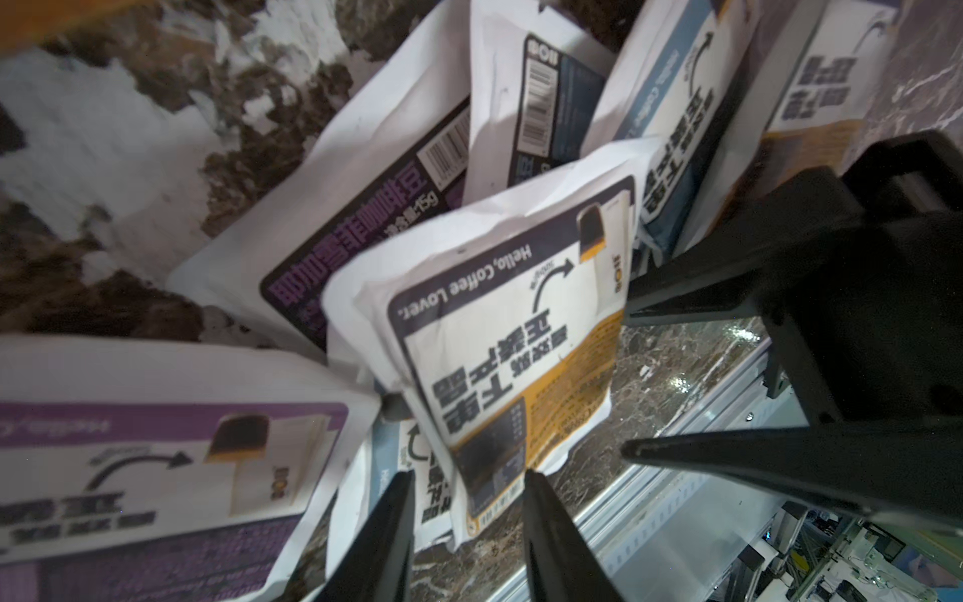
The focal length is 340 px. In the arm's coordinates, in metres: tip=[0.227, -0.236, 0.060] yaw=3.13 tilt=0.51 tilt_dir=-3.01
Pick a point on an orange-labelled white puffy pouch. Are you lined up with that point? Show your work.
Orange-labelled white puffy pouch: pixel (500, 354)
Spot straight below the gripper: (416, 399)
Offset right in the picture ≈ 0.011 m
Offset up in the picture ≈ 0.037 m
Picture right, in the arm's axes = (cos(yaw), sin(yaw)) = (cos(3.13), sin(3.13)) = (-1.000, 0.012)
Picture up, in the arm's axes = (-sin(yaw), cos(yaw)) = (-0.012, -1.000)
Move = offset right × picture right + offset up × picture up = 0.011 × (-1.000, 0.012) + 0.037 × (-0.012, -1.000) = (-0.011, -0.037) m
New position = tip + move = (0.227, -0.236) + (-0.011, -0.037) = (0.216, -0.273) m
Distance to move = √((-0.011)² + (-0.037)²) = 0.039 m
Lined up (within 0.02 m)? 0.039 ≥ 0.02, so no
